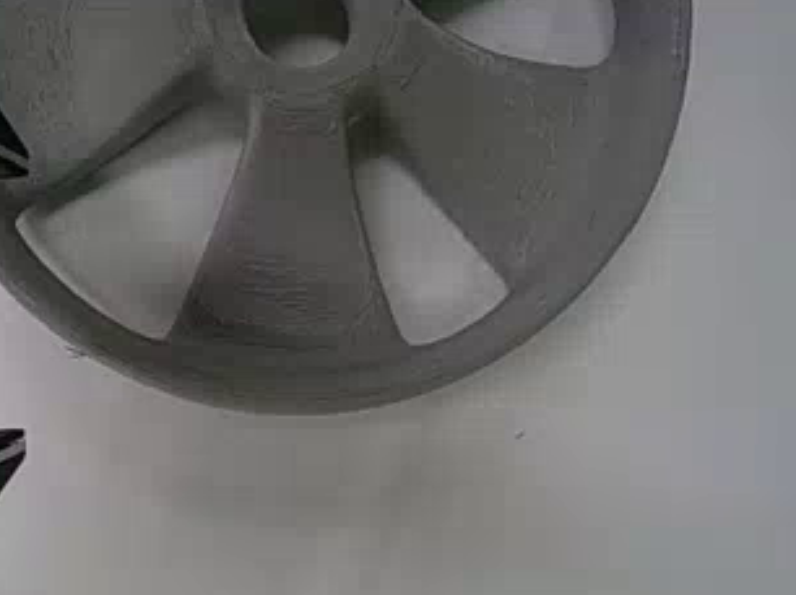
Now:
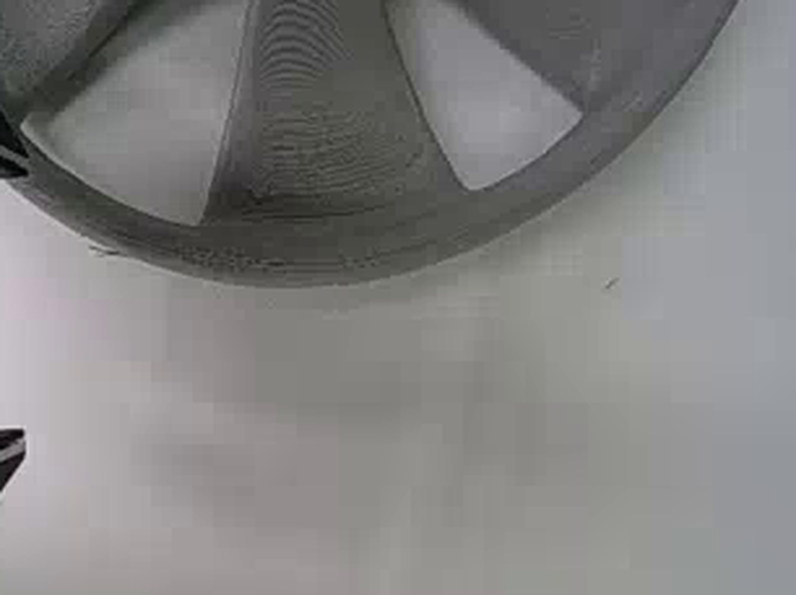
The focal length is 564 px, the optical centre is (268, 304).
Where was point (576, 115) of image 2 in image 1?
[503, 293]
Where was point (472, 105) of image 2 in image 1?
[418, 267]
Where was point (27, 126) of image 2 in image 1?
[23, 219]
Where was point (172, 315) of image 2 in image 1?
[128, 417]
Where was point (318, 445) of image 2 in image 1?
[247, 557]
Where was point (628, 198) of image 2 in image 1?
[541, 365]
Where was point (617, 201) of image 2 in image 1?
[532, 366]
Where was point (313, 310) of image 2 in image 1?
[258, 429]
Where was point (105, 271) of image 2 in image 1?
[70, 367]
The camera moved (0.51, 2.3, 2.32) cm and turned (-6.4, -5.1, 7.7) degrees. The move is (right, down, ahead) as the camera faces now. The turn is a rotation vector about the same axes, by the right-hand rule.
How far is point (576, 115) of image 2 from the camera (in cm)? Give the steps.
Match in image 1: (503, 293)
Lens distortion: small
Corrected for the turn = (503, 293) rotated by (6.4, 5.1, -7.7) degrees = (559, 191)
Shift in y = 191 - 115 = 76 px
Pixels from centre = 191 - 304 = -113 px
Depth = (focal length * move down - pixels from centre * move ahead) / shift = (564 * 2.3 - (-113) * 2.32) / 76 = (1297.2 - (-262.16)) / 76 = 1559.36 / 76 = 20.5 cm
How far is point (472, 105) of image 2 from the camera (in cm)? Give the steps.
Match in image 1: (418, 267)
Lens distortion: small
Corrected for the turn = (418, 267) rotated by (6.4, 5.1, -7.7) degrees = (465, 177)
Shift in y = 177 - 105 = 72 px
Pixels from centre = 177 - 304 = -127 px
Depth = (focal length * move down - pixels from centre * move ahead) / shift = (564 * 2.3 - (-127) * 2.32) / 72 = (1297.2 - (-294.64)) / 72 = 1591.84 / 72 = 22.1 cm
